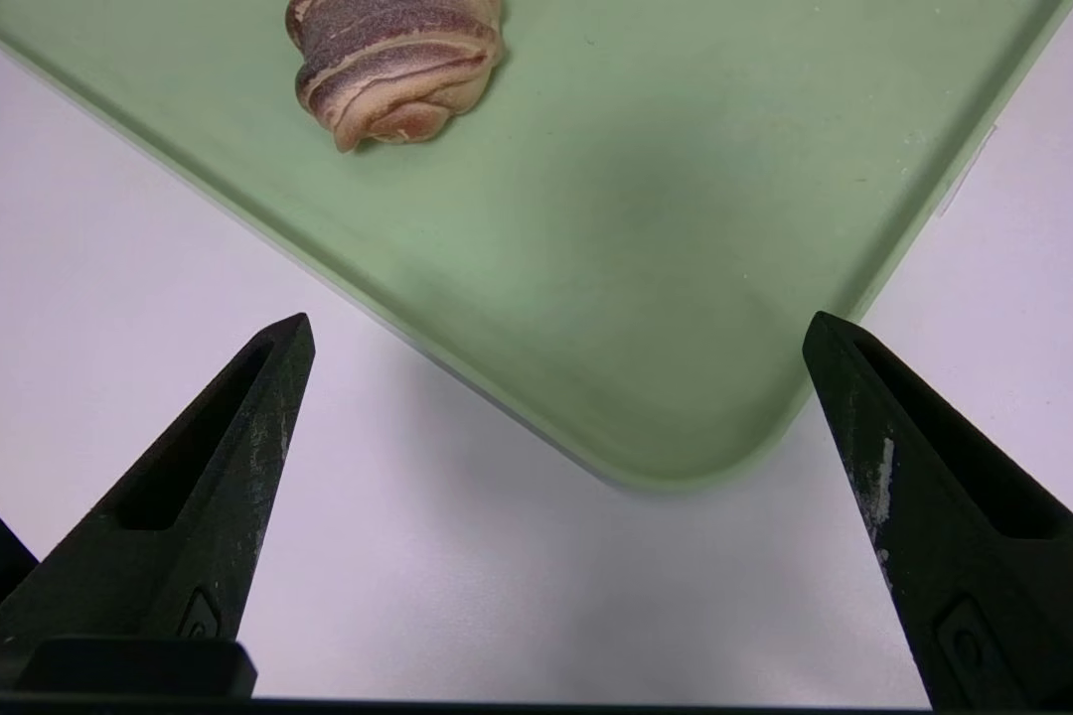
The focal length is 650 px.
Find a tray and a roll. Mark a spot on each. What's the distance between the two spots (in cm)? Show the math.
Tray: at (655, 198), depth: about 19.6 cm
Roll: at (396, 59), depth: about 18.4 cm
Offset across the image: about 8.5 cm
Depth offset = 19.6 - 18.4 = 1.2 cm
Distance = sqrt(offset across the image^2 + depth offset^2) = sqrt(8.5^2 + 1.2^2) = 8.6 cm
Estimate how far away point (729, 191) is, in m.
0.191
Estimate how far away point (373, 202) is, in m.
0.220
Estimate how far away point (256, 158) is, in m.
0.236
